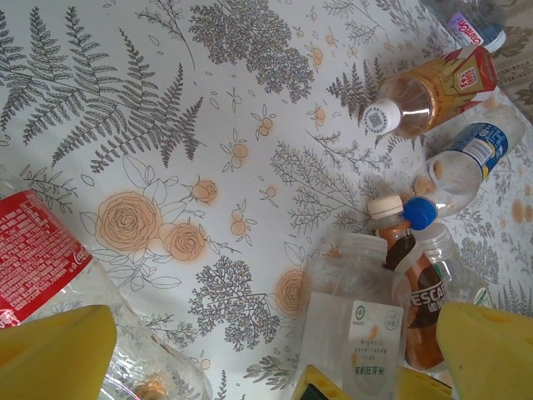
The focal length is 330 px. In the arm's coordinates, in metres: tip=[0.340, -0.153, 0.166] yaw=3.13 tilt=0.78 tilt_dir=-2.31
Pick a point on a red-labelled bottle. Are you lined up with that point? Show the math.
Red-labelled bottle: at (33, 258)
Where the gripper would land if it went straight down: (151, 272)
Offset right in the image ≈ -0.063 m
Offset up in the image ≈ 0.015 m
Image right, in the arm's axes = (cos(yaw), sin(yaw)) = (cos(3.13), sin(3.13)) = (-1.000, 0.012)
Image up, in the arm's axes = (-sin(yaw), cos(yaw)) = (-0.012, -1.000)
Move = offset right × image right + offset up × image up = -0.063 × (-1.000, 0.012) + 0.015 × (-0.012, -1.000) = (0.063, -0.016) m
Goal = tip + move = (0.340, -0.153) + (0.063, -0.016) = (0.403, -0.169) m
Length of the move = √(0.063² + (-0.016)²) = 0.065 m
Lined up (within 0.02 m)? 0.065 ≥ 0.02, so no
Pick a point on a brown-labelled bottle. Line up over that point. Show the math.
Brown-labelled bottle: at (420, 308)
Where the gripper would land if it went straight down: (151, 272)
Offset right in the image ≈ 0.221 m
Offset up in the image ≈ -0.043 m
Image right, in the arm's axes = (cos(yaw), sin(yaw)) = (cos(3.13), sin(3.13)) = (-1.000, 0.012)
Image up, in the arm's axes = (-sin(yaw), cos(yaw)) = (-0.012, -1.000)
Move = offset right × image right + offset up × image up = 0.221 × (-1.000, 0.012) + (-0.043) × (-0.012, -1.000) = (-0.220, 0.046) m
Goal = tip + move = (0.340, -0.153) + (-0.220, 0.046) = (0.120, -0.107) m
Length of the move = √((-0.220)² + 0.046²) = 0.225 m
Lined up already (within 0.02 m)? 0.225 ≥ 0.02, so no
